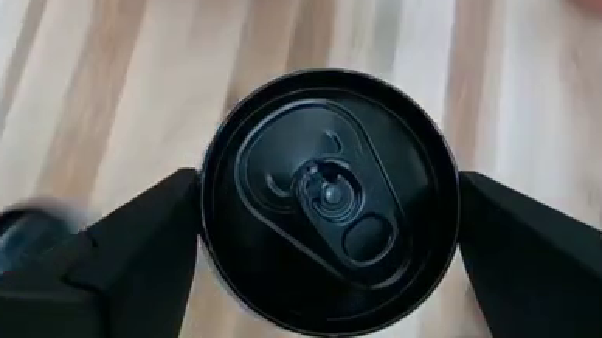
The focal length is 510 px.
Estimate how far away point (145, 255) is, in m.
0.07
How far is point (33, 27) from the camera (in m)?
0.45
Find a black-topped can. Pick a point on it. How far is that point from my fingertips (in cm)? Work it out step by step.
Where the fingertips would meet: pixel (331, 192), depth ≈ 10.9 cm
Black-topped can: pixel (329, 189), depth ≈ 10.4 cm
Ahead = object depth - fingertip depth = 10.4 - 10.9 = -0.5 cm
Right of the fingertips ≈ -0.1 cm
Down from the fingertips ≈ -0.1 cm
Distance = √(ahead² + right² + down²) = √((-0.5)² + (-0.1)² + (-0.1)²) = 0.5 cm
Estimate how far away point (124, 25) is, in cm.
44.3
